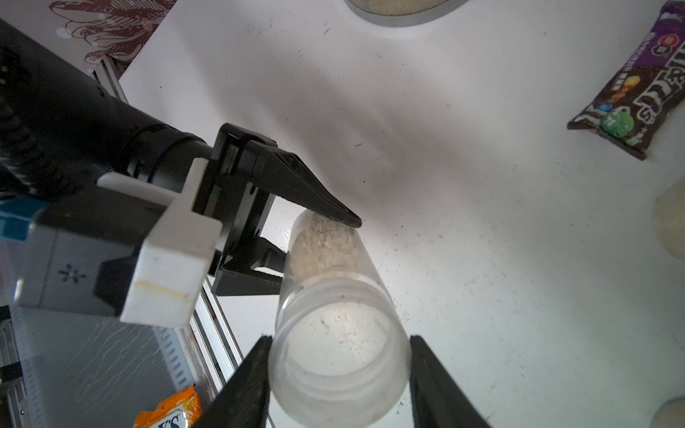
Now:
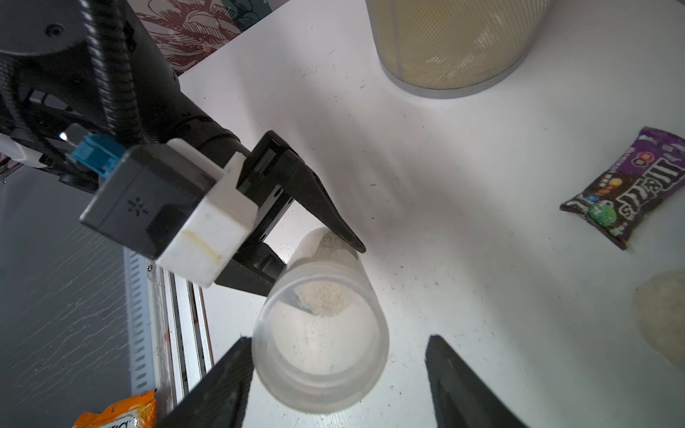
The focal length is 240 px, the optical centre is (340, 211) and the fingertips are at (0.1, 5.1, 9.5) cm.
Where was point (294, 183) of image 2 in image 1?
[266, 176]
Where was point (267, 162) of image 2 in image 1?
[232, 160]
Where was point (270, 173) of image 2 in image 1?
[236, 172]
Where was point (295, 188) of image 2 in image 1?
[269, 181]
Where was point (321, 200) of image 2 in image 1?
[300, 186]
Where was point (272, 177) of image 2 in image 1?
[239, 177]
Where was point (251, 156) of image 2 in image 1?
[213, 157]
